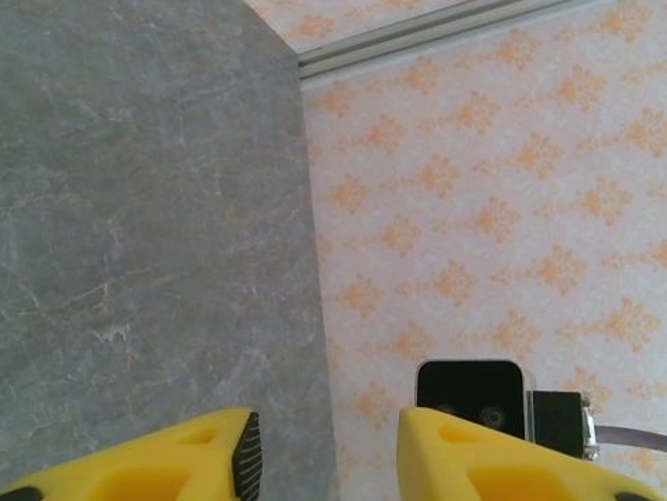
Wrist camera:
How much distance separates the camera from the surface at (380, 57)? roughly 74.1 cm
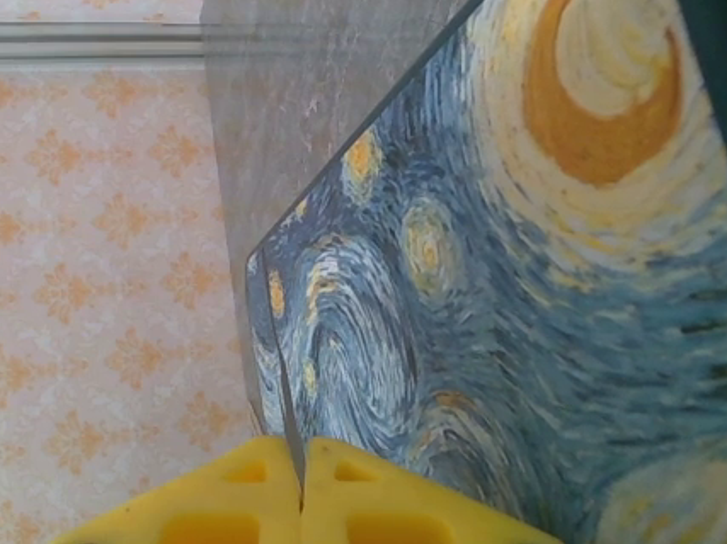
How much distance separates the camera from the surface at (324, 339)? roughly 14.1 cm
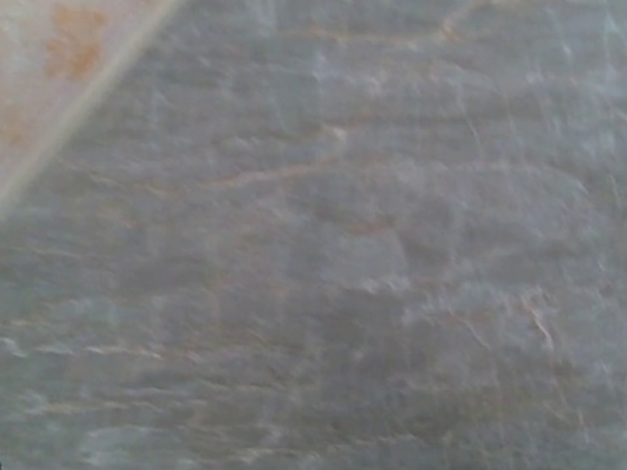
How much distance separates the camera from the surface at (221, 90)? roughly 32.1 cm
